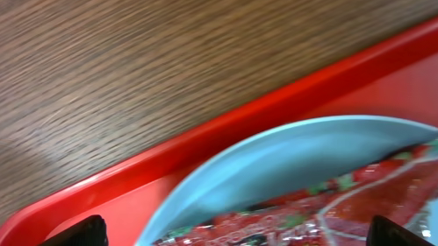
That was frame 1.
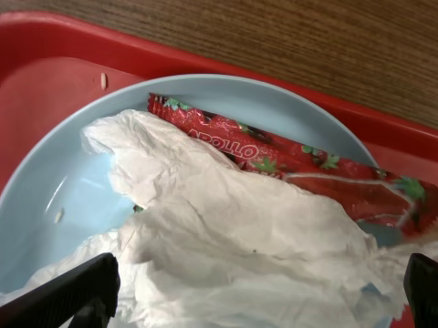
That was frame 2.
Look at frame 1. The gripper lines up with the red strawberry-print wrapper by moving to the right.
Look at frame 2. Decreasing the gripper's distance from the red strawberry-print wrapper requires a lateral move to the right.
